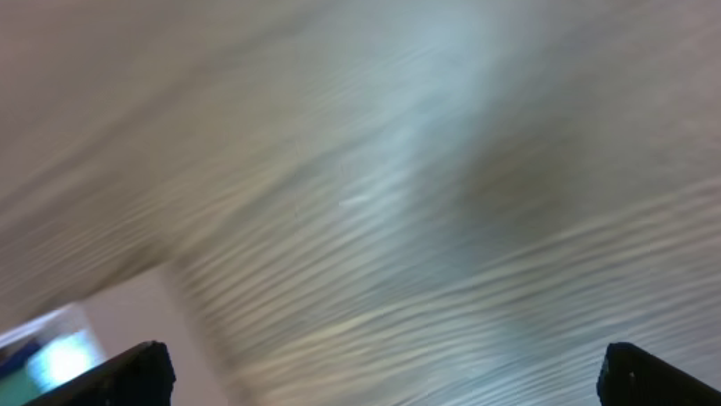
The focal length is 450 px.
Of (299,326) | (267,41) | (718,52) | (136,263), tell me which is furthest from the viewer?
(136,263)

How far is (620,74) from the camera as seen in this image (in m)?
0.266

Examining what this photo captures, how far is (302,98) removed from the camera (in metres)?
0.317

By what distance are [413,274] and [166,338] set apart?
18.2cm

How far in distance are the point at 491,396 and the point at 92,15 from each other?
16.10 inches

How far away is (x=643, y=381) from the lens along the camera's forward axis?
7.7 cm

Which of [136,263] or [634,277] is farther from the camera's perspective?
[136,263]

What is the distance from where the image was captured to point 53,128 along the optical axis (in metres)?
0.370

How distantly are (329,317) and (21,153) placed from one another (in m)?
0.290

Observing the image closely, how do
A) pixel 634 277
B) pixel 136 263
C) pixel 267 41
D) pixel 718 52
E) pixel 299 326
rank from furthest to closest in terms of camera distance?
pixel 136 263 → pixel 299 326 → pixel 267 41 → pixel 634 277 → pixel 718 52

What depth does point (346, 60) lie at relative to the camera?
30.5 cm

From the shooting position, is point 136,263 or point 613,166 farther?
point 136,263

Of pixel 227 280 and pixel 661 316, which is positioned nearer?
pixel 661 316

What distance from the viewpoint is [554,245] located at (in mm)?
294

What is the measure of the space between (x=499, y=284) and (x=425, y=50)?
0.165 metres

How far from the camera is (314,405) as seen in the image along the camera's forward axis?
1.181 feet

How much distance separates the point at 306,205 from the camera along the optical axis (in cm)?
33.0

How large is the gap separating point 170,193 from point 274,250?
9.4 centimetres

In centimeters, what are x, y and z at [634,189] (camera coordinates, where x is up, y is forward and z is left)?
(0.8, 27.6, -17.3)

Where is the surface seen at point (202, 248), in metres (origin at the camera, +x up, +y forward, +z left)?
(-0.035, 0.358, 0.124)

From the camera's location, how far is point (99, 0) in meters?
0.340

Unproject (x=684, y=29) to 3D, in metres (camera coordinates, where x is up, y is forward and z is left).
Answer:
(0.102, 0.254, -0.190)

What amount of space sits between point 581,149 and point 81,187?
38.0 cm
